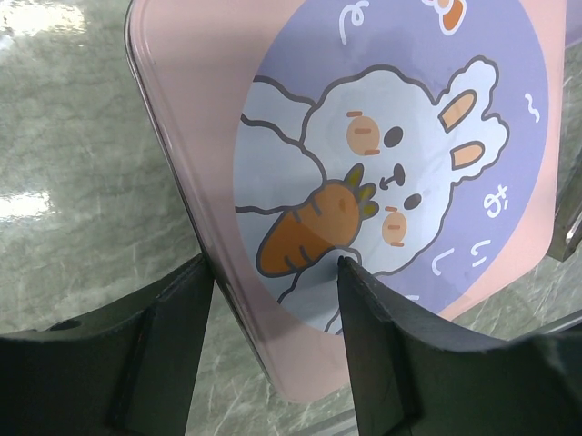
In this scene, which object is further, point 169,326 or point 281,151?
point 281,151

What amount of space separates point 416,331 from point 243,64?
90mm

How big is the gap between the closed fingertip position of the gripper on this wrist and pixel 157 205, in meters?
0.069

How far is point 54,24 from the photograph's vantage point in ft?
0.440

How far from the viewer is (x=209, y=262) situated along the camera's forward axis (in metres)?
0.134

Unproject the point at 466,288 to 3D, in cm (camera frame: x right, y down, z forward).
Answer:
(9.5, 3.7, 19.1)

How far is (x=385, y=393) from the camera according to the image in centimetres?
7.8

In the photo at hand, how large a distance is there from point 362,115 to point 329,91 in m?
0.017

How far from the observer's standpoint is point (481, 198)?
174 mm

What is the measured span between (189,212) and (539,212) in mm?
189

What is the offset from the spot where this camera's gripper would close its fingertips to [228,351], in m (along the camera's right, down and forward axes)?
(-0.033, 0.066, 0.076)

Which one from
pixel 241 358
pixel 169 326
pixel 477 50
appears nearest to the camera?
pixel 169 326

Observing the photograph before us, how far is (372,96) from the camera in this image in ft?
0.431

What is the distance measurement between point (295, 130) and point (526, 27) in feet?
0.379

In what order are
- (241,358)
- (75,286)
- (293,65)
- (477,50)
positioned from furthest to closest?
(241,358) → (75,286) → (477,50) → (293,65)

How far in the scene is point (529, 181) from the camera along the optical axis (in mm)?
184

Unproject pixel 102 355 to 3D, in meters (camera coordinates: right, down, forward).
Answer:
(-0.033, 0.024, 0.061)

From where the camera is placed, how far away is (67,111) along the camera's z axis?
0.146 meters

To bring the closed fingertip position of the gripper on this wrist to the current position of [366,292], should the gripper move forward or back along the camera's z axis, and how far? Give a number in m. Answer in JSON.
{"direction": "back", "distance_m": 0.047}

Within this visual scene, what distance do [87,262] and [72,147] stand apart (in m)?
0.055

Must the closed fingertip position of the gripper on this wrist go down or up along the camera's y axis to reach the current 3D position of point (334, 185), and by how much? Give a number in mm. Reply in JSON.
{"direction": "up", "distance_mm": 31}

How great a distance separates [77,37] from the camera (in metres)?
0.138

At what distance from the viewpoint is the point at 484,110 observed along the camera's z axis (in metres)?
0.156

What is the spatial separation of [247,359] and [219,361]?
1.9 cm

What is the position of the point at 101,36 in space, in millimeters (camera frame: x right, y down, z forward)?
(-76, -74, 141)

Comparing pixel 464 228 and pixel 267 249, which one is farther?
pixel 464 228
